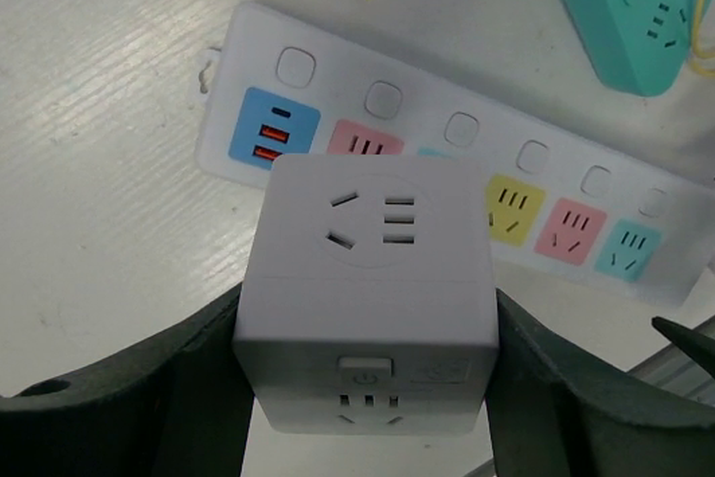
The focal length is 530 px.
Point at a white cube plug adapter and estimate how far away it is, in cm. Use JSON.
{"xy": [366, 336], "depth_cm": 11.1}
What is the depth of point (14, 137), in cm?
24.4
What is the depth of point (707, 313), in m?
0.378
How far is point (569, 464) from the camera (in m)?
0.074
